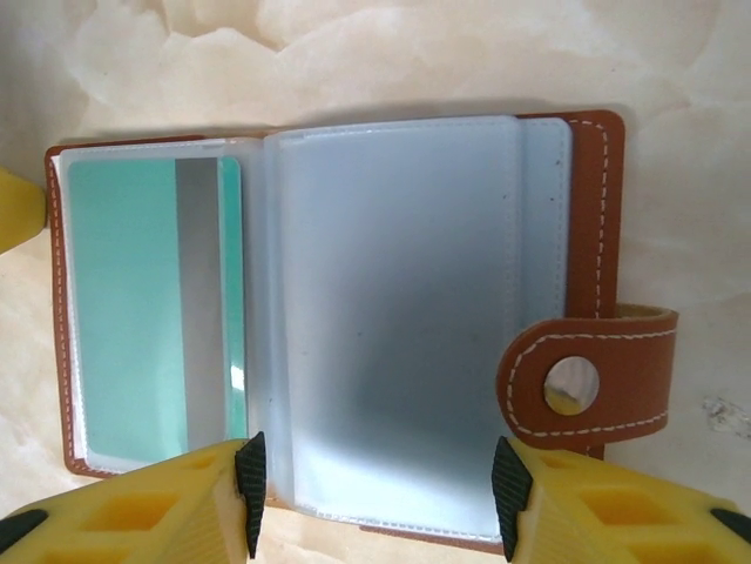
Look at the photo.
closest to fingertips? the brown card holder at <593, 236> / the teal credit card at <124, 316> The brown card holder.
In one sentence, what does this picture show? A yellow gripper is positioned over an open brown card holder with clear plastic sleeves and a teal card inside.
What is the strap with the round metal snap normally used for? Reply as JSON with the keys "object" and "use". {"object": "strap with metal snap", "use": "fastening the holder closed"}
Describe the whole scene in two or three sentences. An open brown card holder with pale stitching lies on a cream, marble-patterned surface. A teal card with a grey stripe sits in the clear sleeve on the left, while the clear sleeves on the right look empty, with a snap strap at the right edge. Yellow gripper fingers with black ridged tips reach in from the bottom of the view.
